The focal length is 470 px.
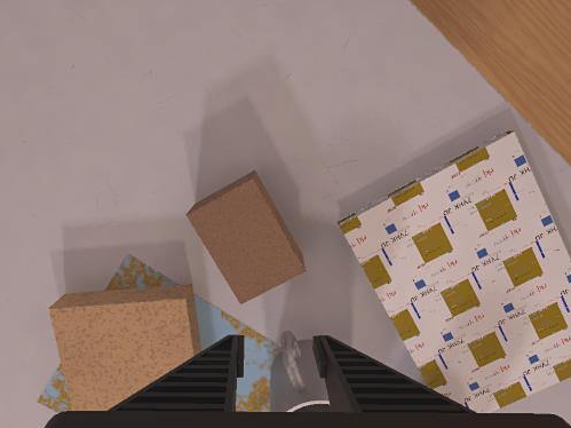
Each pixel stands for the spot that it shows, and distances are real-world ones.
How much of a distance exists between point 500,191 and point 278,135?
0.202 m

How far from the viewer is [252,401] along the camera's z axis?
0.482m

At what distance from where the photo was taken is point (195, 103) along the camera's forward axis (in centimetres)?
41.4

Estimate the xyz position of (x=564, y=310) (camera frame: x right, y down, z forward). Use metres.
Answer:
(0.261, 0.091, 0.450)

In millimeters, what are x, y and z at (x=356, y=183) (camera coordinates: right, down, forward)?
(65, -28, 434)

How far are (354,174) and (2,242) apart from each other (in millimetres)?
343

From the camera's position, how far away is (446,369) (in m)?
0.461

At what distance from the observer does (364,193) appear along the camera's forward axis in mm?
436

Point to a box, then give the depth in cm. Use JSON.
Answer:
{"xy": [247, 237], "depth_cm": 39.2}

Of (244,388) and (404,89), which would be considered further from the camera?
(244,388)

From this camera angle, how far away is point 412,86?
416 mm

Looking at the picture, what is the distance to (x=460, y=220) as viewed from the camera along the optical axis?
42.8 centimetres

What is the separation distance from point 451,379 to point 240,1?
0.402m

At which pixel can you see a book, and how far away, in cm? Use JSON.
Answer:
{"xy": [478, 278], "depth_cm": 44.1}

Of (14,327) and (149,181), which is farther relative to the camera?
(14,327)

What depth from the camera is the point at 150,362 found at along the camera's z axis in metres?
0.430

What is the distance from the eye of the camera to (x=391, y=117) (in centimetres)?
42.1

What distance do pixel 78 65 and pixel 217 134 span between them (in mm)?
135
